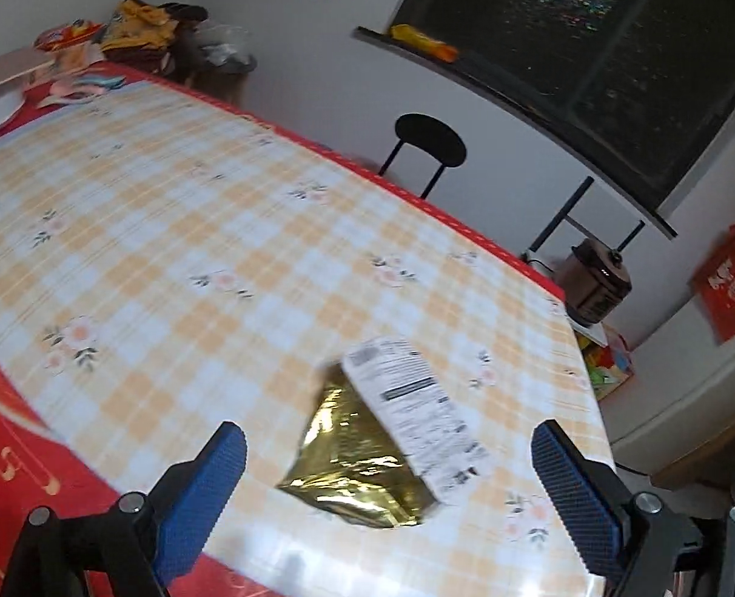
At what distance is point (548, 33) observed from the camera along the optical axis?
103.9cm

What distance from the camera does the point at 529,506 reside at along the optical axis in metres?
0.32

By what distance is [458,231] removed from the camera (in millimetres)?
655

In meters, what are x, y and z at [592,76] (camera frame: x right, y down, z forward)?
(0.874, -0.916, 1.095)

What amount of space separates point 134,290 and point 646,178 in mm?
1875

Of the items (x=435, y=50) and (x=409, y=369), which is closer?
(x=409, y=369)

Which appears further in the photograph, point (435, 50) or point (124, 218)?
point (435, 50)

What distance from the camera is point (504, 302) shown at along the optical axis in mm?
556

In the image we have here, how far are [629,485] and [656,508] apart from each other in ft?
6.62

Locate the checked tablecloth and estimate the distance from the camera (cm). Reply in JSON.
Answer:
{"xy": [160, 251], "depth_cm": 36.7}

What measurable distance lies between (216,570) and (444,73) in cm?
143.9

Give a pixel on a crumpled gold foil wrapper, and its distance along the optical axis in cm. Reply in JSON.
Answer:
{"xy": [351, 463], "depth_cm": 27.3}

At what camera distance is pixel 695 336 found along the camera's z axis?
1170 mm

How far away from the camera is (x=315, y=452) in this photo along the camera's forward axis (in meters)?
0.28

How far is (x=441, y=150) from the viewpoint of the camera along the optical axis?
1.07 metres

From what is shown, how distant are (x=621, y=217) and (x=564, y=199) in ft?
0.93

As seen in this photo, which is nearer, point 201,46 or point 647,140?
point 201,46

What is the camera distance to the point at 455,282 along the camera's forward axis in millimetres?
539

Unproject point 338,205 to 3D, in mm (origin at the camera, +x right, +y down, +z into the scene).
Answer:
(-44, -141, 556)
